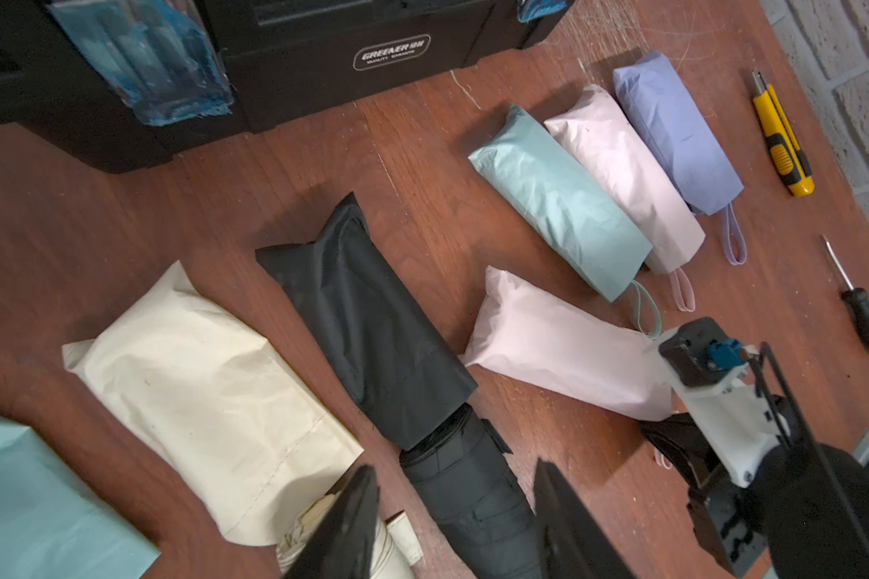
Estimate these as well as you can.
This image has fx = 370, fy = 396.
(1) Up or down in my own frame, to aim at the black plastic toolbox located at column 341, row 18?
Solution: up
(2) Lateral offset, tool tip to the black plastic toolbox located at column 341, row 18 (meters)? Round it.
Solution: left by 0.06
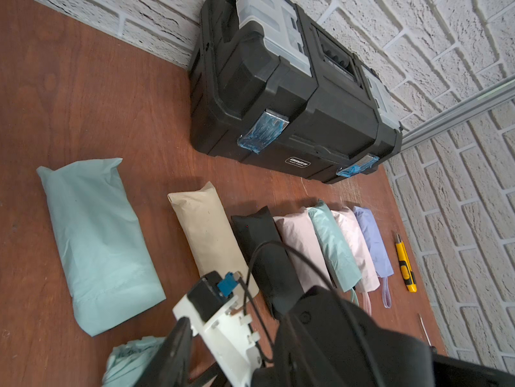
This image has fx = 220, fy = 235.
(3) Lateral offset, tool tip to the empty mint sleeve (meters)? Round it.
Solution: left by 0.15
